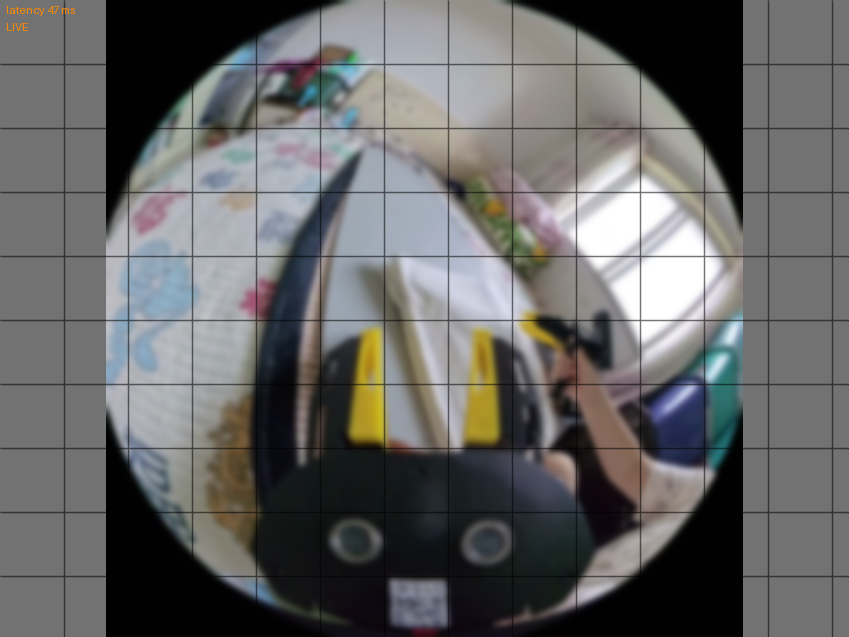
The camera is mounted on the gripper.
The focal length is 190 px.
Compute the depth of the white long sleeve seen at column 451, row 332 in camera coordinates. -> I'd estimate 35.3 cm.
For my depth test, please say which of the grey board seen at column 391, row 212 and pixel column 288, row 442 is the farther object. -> the grey board seen at column 391, row 212
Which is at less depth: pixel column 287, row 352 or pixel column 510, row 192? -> Should be pixel column 287, row 352.
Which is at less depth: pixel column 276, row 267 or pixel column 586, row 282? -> Should be pixel column 276, row 267.
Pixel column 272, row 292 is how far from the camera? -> The camera is 22.2 cm from pixel column 272, row 292.
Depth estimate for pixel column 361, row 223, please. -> I'd say 41.3 cm.
